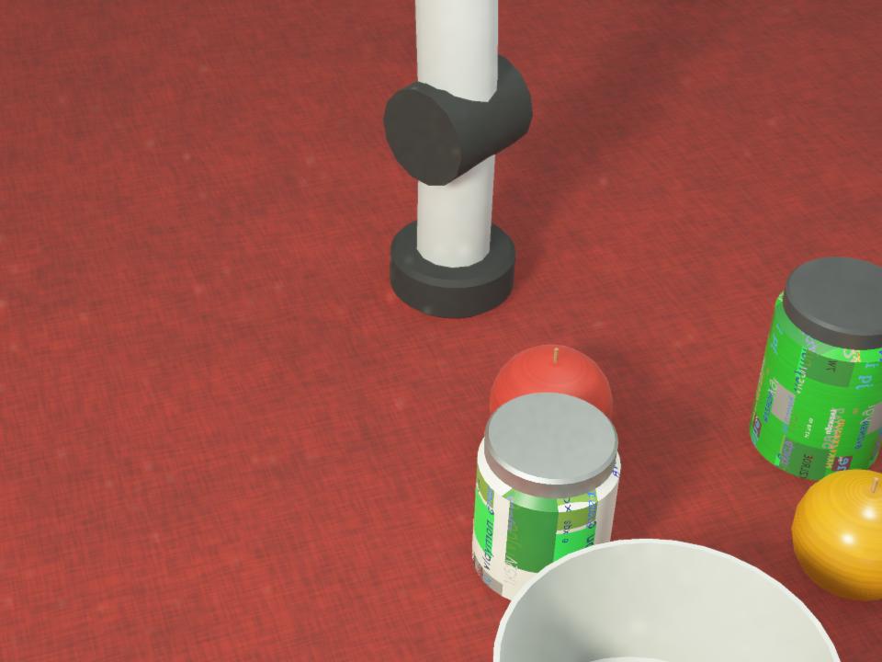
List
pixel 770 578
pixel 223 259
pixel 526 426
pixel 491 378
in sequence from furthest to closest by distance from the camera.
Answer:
pixel 223 259 → pixel 491 378 → pixel 526 426 → pixel 770 578

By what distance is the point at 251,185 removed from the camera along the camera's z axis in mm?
1191

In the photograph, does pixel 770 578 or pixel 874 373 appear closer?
pixel 770 578

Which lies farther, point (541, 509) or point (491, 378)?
point (491, 378)

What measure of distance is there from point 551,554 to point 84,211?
1.734ft

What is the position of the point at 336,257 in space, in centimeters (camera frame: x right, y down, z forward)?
(-8.0, -5.6, 111.7)

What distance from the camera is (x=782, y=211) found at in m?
1.184

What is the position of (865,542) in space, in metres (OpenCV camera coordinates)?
(0.239, 0.118, 0.822)

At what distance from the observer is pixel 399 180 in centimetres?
120.3

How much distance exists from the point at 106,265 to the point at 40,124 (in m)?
0.219

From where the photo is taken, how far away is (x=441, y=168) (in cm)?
98.4

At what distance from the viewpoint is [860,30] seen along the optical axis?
1.431m

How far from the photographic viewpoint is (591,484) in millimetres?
798

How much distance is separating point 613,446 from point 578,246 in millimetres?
350

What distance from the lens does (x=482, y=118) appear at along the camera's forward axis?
0.973 meters

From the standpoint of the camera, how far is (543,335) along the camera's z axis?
3.451ft

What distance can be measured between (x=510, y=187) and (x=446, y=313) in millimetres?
186

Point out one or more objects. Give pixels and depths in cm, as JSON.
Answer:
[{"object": "jar", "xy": [542, 486], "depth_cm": 79.2}]
